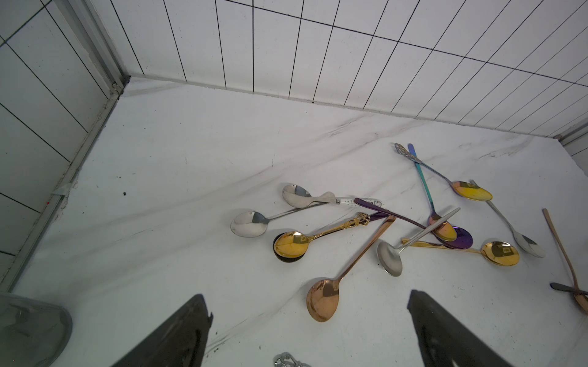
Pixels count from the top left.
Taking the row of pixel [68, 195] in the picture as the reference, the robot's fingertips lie below it.
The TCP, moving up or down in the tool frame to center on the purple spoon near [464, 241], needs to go 147 millimetres down.
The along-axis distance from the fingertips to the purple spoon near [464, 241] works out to 205 millimetres.
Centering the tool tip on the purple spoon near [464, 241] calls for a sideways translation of 267 millimetres right.
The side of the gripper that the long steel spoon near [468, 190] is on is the right.
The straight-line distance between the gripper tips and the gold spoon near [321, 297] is 186 millimetres.
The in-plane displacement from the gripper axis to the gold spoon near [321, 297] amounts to 22 millimetres right and 149 millimetres down.
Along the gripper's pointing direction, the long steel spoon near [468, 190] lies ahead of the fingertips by 291 millimetres.
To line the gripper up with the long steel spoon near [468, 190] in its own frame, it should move 319 millimetres right and 103 millimetres down.
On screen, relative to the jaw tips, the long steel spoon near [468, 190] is higher.
